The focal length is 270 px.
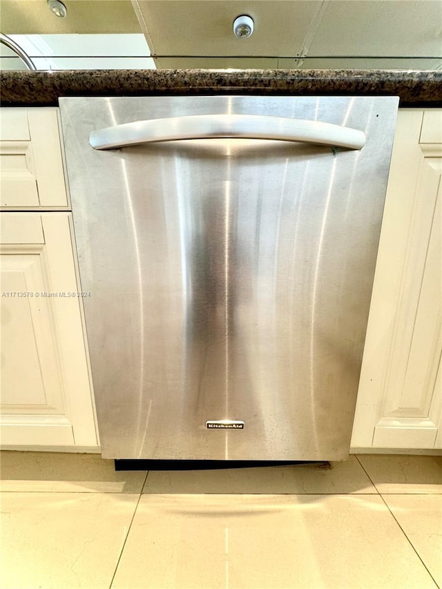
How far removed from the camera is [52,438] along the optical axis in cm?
67

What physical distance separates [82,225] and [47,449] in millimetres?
656

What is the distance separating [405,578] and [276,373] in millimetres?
421

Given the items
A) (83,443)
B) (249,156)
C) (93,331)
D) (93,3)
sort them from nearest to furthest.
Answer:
(249,156), (93,331), (83,443), (93,3)

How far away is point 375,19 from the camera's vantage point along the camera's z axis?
3.43 feet

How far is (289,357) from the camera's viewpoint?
1.85 feet

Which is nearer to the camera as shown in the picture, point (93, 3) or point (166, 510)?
point (166, 510)

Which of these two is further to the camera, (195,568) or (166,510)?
(166,510)

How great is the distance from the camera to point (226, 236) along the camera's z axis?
0.51 m

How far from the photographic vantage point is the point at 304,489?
0.67 meters

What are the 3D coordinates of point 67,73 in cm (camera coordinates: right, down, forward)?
(-26, -38, 46)

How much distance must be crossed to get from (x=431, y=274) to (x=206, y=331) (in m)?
0.49

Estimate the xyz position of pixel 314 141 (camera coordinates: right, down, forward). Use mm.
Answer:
(157, -256, 448)

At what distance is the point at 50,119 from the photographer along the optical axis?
1.64 feet

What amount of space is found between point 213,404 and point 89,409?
0.31 metres

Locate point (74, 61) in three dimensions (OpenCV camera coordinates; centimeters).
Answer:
(-68, -109, 125)

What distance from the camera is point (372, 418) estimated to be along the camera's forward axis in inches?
25.3

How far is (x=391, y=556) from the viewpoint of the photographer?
1.73 feet

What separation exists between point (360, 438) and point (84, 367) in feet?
2.24

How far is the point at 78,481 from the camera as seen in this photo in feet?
2.29

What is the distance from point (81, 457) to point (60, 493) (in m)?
0.11

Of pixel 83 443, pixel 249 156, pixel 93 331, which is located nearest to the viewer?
pixel 249 156

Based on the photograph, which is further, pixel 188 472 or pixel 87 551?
pixel 188 472
